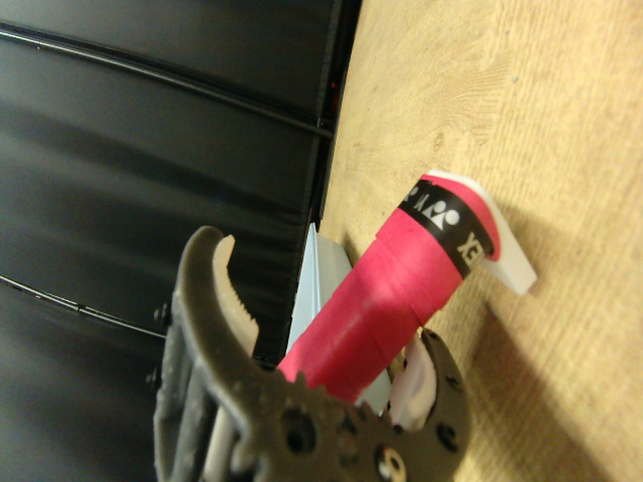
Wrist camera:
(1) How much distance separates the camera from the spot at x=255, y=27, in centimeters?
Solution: 65 centimeters
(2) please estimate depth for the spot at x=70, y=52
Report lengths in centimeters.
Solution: 64 centimeters
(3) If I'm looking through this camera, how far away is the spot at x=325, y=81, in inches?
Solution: 27 inches
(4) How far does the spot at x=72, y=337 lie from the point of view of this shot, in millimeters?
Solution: 716 millimeters
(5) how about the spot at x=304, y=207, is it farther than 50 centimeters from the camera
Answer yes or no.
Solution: yes
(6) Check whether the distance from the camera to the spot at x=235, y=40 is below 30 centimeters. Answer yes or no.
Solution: no
